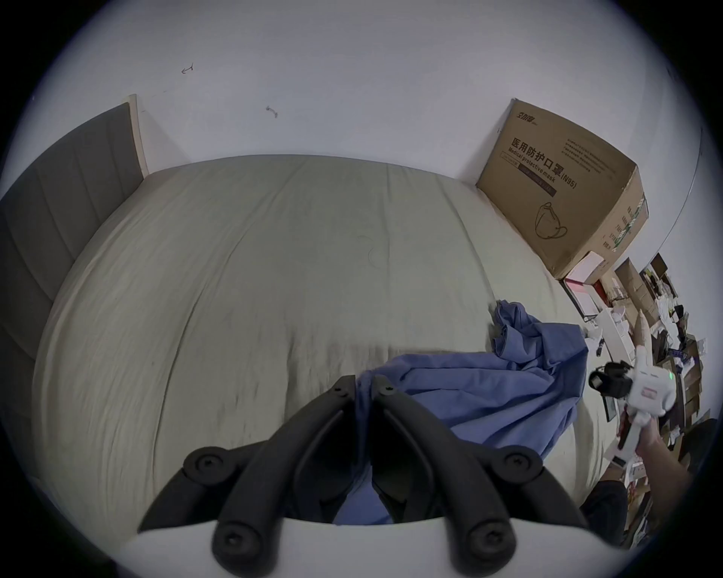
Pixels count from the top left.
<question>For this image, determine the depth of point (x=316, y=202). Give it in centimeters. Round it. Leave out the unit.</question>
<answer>46</answer>
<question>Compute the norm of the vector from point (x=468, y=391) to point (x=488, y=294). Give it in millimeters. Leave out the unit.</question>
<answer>224</answer>
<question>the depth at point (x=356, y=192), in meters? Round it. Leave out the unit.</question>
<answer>0.52</answer>
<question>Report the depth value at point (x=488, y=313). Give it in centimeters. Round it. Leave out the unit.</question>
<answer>34</answer>
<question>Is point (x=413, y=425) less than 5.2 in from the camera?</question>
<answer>Yes.</answer>
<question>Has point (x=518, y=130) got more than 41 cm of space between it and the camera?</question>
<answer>Yes.</answer>
